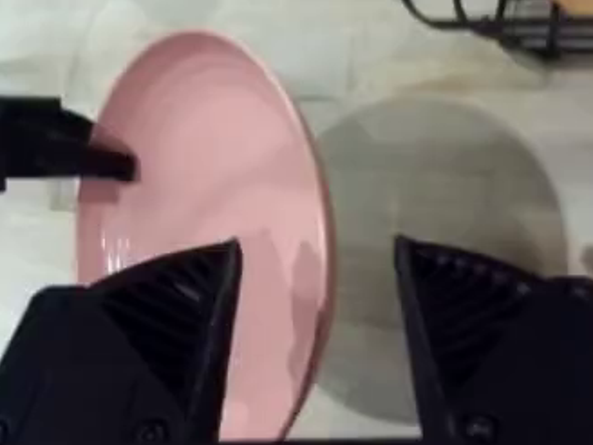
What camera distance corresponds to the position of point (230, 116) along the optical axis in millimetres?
265

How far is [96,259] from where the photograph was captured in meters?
0.33

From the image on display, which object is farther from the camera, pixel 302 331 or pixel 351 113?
pixel 351 113

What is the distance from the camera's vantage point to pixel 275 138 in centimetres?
24.6

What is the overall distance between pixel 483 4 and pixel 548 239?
138 millimetres

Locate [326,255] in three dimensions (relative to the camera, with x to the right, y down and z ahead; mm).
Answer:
(9, 10, 207)

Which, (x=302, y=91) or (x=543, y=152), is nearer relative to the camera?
(x=543, y=152)

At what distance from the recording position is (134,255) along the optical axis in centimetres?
32.1

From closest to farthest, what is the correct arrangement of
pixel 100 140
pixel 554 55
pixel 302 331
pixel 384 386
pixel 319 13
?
pixel 302 331
pixel 100 140
pixel 554 55
pixel 384 386
pixel 319 13

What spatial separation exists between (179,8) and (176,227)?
0.881 feet

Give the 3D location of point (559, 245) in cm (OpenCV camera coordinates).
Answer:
(13.2, 1.1, 33.0)

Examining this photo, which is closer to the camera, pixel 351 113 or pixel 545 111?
pixel 545 111

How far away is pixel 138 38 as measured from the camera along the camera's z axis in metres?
0.53

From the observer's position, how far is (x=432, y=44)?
1.252 ft

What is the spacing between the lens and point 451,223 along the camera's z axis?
1.191ft

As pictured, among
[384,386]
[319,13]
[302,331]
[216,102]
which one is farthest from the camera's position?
[319,13]

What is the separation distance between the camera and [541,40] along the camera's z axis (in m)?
0.35

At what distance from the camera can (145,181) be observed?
0.31 meters

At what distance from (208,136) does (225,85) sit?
2.5 centimetres

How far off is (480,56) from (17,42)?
18.09 inches

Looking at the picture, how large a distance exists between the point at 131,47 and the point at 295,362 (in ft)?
1.26

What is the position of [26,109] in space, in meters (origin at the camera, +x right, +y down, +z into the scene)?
(-0.141, -0.059, 0.346)

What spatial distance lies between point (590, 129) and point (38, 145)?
26.3cm
